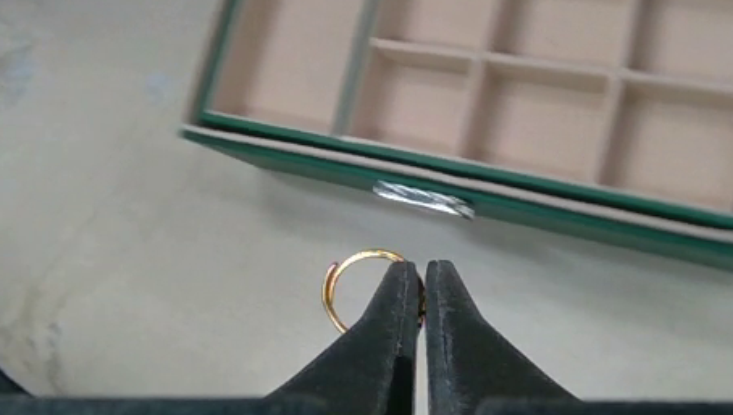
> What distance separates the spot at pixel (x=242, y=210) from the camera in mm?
354 millimetres
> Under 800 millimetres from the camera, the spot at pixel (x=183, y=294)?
Yes
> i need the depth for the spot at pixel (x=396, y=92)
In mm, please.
276 millimetres
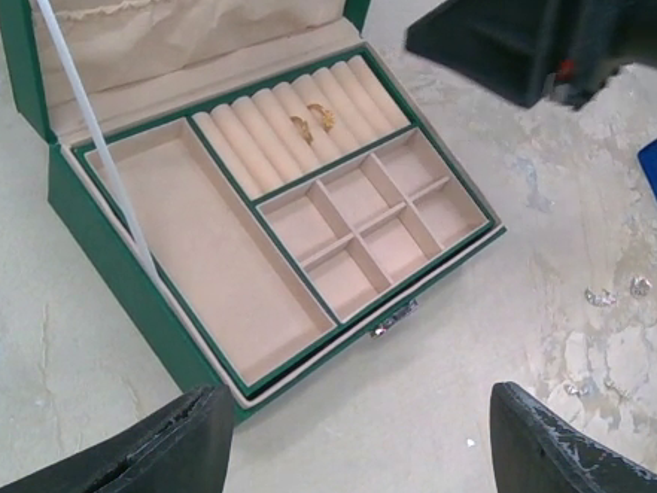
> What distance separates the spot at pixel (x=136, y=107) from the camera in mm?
367 millimetres
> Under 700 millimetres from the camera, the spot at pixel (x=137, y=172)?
Yes
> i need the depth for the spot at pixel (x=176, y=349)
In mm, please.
340 millimetres
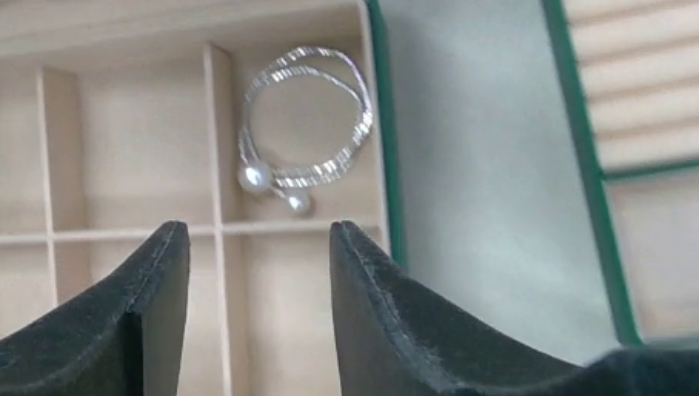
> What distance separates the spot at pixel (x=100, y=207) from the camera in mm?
317 millimetres
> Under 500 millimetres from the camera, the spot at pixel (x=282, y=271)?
Yes
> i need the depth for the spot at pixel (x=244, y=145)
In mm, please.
301 millimetres
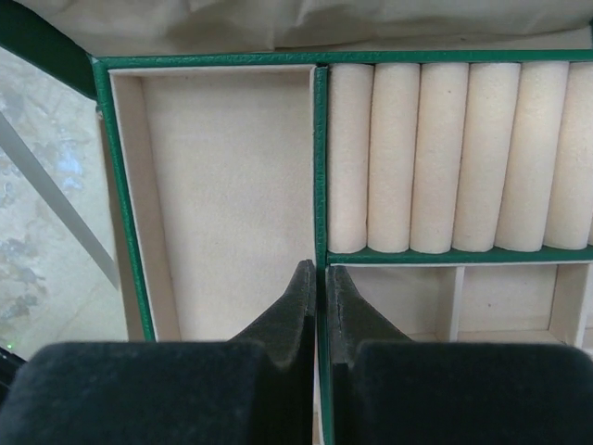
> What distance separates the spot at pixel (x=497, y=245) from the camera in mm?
135 millimetres
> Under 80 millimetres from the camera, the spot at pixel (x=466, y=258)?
No
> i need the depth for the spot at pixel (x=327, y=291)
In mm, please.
111 millimetres
